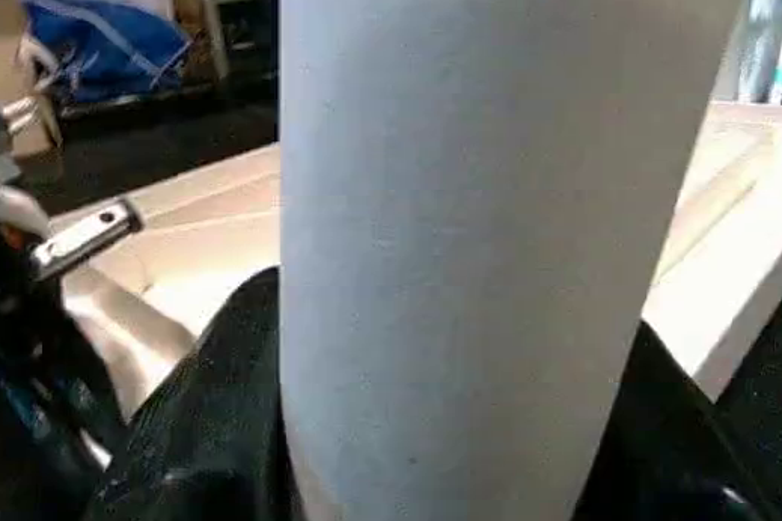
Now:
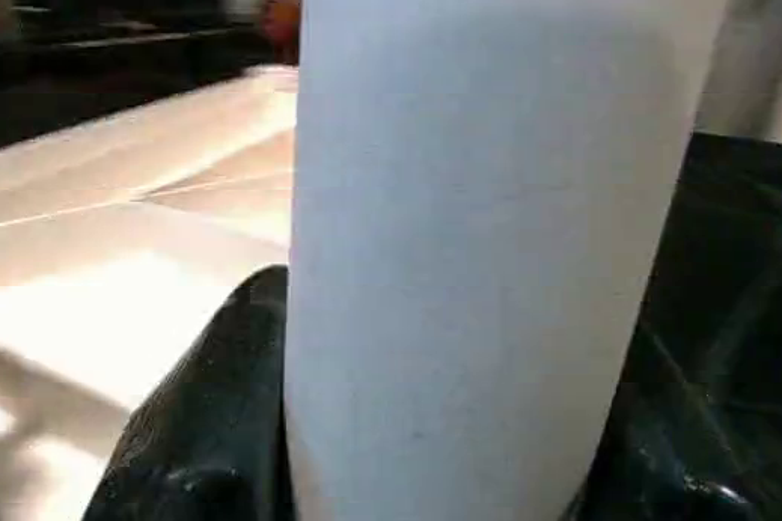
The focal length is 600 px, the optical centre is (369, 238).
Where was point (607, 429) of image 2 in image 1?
[606, 433]
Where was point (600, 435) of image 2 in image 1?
[598, 438]
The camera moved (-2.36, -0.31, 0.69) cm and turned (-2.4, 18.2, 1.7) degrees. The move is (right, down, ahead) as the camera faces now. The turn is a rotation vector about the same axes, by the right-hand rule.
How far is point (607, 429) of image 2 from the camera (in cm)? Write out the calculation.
Match in image 1: (606, 433)
Lens distortion: small
Corrected for the turn = (606, 433) rotated by (2.4, -18.2, -1.7) degrees = (407, 389)
Parallax in x = 407 − 607 = -200 px
Pixels from centre = 407 − 369 = 38 px
Depth = (focal length × move right − pixels from centre × move ahead) / parallax = (600 × (-2.36) − 38 × 0.69) / (-200) = (-1416 − 26.22) / (-200) = -1442.22 / (-200) = 7.2 cm
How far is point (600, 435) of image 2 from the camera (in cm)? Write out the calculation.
Match in image 1: (598, 438)
Lens distortion: small
Corrected for the turn = (598, 438) rotated by (2.4, -18.2, -1.7) degrees = (401, 395)
Parallax in x = 401 − 600 = -199 px
Pixels from centre = 401 − 369 = 32 px
Depth = (focal length × move right − pixels from centre × move ahead) / parallax = (600 × (-2.36) − 32 × 0.69) / (-199) = (-1416 − 22.08) / (-199) = -1438.08 / (-199) = 7.2 cm
